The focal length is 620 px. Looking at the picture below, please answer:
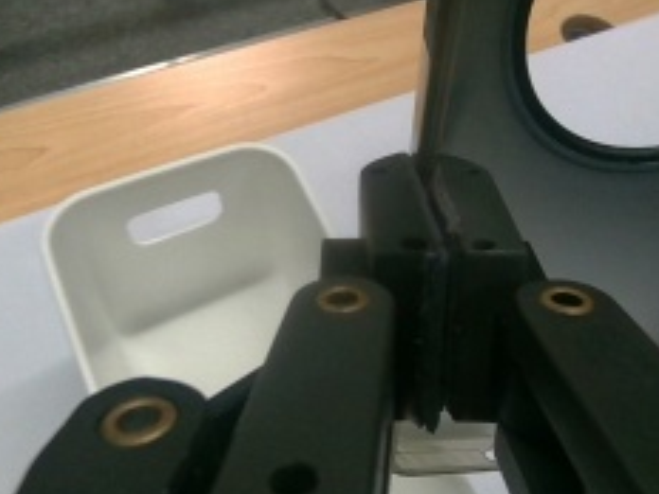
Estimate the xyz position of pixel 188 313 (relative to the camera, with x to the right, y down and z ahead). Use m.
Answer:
(-0.068, 0.033, 0.309)

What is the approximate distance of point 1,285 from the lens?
0.320 m

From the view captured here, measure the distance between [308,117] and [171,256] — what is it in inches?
6.69

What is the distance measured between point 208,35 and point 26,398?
1172 mm

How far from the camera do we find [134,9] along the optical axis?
1.360 m

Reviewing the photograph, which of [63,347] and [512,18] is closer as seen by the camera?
[512,18]

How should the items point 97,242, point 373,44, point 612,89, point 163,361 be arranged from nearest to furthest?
point 97,242 < point 163,361 < point 612,89 < point 373,44

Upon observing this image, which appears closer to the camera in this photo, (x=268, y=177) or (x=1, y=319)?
(x=268, y=177)

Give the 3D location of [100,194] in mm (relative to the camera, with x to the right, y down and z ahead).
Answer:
(-85, -20, 239)

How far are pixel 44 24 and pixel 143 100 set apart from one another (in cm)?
107.9

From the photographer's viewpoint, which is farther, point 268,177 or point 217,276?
point 217,276

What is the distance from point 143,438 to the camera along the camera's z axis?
0.062 m

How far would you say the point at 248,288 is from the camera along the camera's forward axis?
31.7 cm

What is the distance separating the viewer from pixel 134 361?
0.975 ft

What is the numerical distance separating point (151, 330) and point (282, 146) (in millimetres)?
135

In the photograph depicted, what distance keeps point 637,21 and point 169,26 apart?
1.097 metres

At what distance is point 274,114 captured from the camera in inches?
16.23

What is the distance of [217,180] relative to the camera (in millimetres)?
257

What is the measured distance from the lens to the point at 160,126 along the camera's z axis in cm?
40.3

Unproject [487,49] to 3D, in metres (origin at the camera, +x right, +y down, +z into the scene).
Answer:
(0.028, -0.035, 0.107)

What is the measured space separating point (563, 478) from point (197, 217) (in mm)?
292

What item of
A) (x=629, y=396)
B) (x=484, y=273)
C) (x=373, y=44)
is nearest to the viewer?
(x=629, y=396)

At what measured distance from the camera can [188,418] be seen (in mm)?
64
